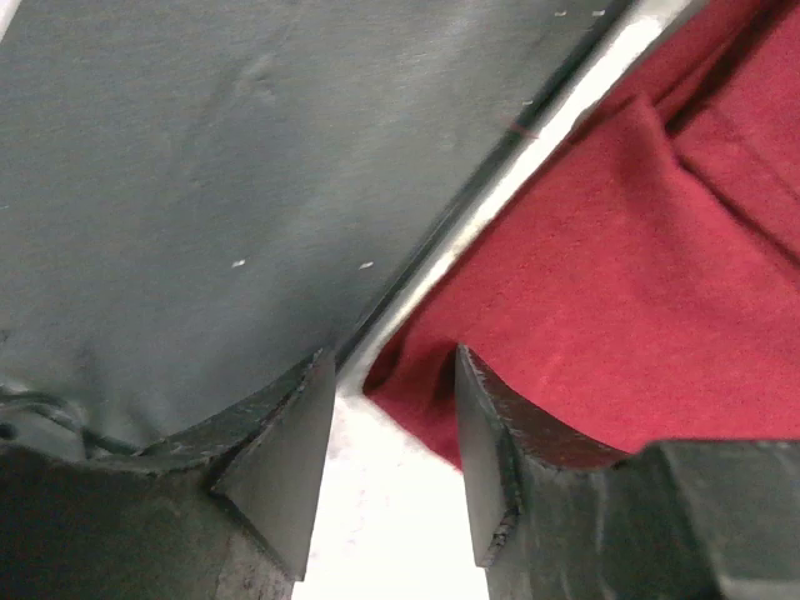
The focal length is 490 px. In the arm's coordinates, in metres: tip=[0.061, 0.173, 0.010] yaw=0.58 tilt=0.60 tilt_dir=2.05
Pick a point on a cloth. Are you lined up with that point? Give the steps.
Cloth: pixel (629, 296)
Where the gripper would land if lowered vertically: (392, 353)
Gap right in the image ≈ 0.074 m
Gap up in the image ≈ 0.018 m
Image right, in the arm's axes = (cos(yaw), sin(yaw)) = (cos(0.58), sin(0.58)) = (0.836, 0.548)
Image up, in the arm's axes = (-sin(yaw), cos(yaw)) = (-0.548, 0.836)
Move = gap right × image right + gap up × image up = 0.074 × (0.836, 0.548) + 0.018 × (-0.548, 0.836) = (0.052, 0.056) m
Target = tip + move = (0.061, 0.173) + (0.052, 0.056) = (0.113, 0.229) m
Distance to move = √(0.052² + 0.056²) = 0.076 m
Lined up (within 0.02 m)? 0.076 ≥ 0.02, so no
